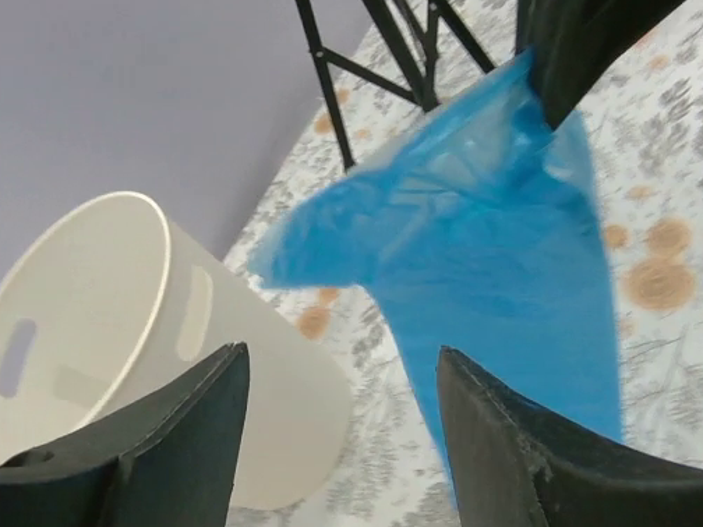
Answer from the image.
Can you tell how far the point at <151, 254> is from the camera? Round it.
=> about 42 centimeters
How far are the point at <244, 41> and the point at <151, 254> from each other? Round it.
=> about 36 centimeters
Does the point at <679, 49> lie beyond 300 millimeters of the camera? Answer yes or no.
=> yes
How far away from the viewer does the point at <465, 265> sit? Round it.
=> about 20 centimeters
